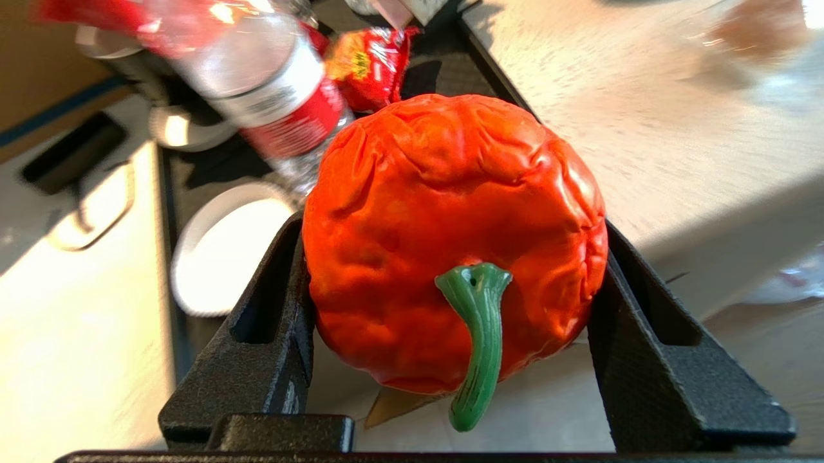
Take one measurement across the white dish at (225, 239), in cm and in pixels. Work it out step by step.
Actual span ≈ 12.0 cm
Opposite edges: (181, 308), (264, 182)
Span in pixels = √((264 - 181)² + (308 - 182)²) = 151 px
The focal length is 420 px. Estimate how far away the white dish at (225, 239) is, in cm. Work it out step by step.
Depth = focal length × actual span / span in pixels = 420 × 12.0 / 151 = 33.4 cm
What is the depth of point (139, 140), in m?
0.443
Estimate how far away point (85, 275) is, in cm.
37.6
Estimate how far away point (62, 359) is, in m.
0.341
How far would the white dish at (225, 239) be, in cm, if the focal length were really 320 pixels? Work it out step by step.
Depth = focal length × actual span / span in pixels = 320 × 12.0 / 151 = 25.4 cm
